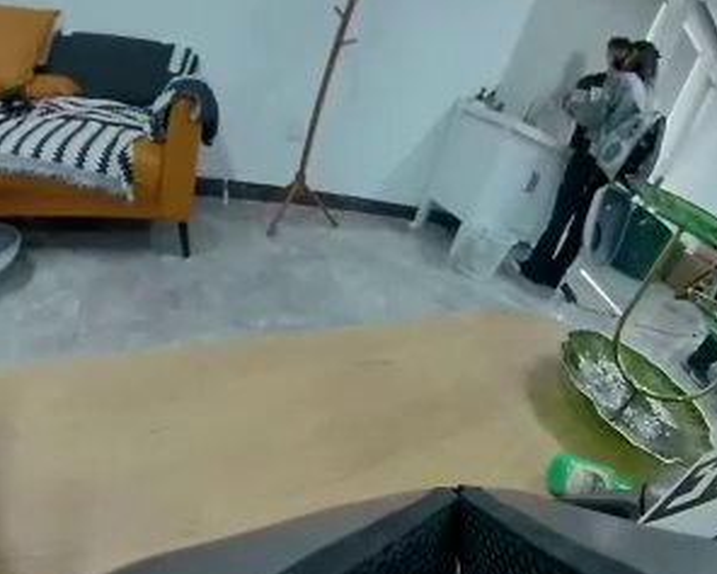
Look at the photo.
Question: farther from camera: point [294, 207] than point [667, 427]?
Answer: Yes.

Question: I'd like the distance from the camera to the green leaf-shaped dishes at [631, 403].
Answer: About 0.38 metres.

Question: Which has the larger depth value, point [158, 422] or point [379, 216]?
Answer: Point [379, 216].

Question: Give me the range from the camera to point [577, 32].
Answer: About 1.96 metres.

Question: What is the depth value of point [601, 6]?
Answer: About 1.89 metres.

